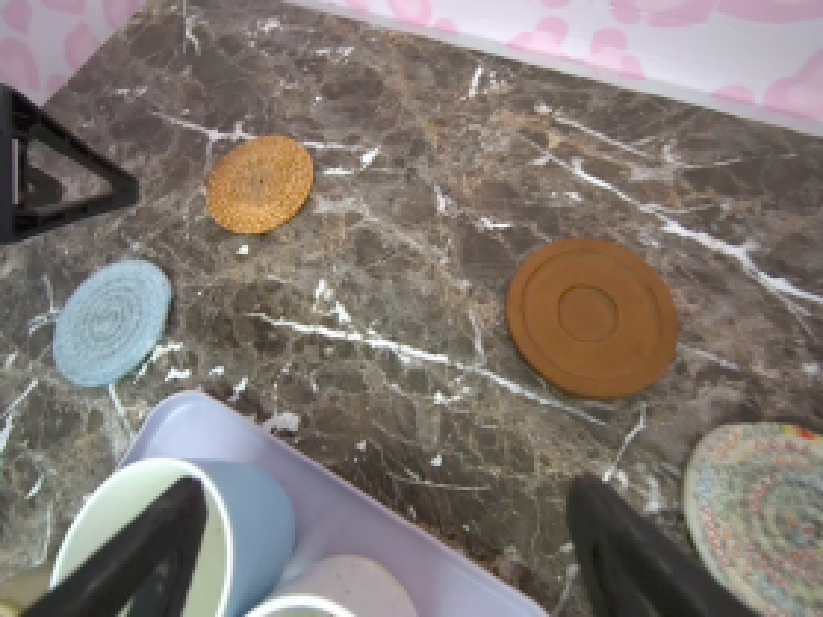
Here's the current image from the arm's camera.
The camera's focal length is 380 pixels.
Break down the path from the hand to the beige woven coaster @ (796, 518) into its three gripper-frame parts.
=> 23.3 cm to the right, 11.8 cm down, 6.8 cm forward
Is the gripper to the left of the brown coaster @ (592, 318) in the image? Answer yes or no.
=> Yes
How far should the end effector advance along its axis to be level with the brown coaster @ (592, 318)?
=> 16.2 cm
